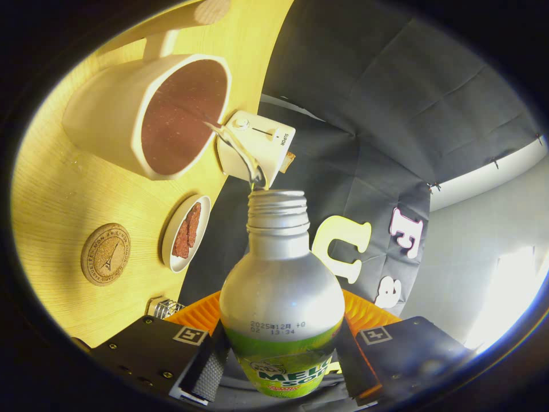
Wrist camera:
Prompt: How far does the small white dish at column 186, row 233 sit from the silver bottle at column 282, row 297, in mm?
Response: About 312 mm.

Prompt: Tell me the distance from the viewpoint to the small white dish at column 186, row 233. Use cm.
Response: About 33 cm.

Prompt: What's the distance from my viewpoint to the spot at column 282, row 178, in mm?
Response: About 752 mm.

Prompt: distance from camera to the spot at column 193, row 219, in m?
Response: About 0.34 m.

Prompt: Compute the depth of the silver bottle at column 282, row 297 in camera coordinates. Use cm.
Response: About 7 cm.

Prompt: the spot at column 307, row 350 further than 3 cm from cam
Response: Yes.

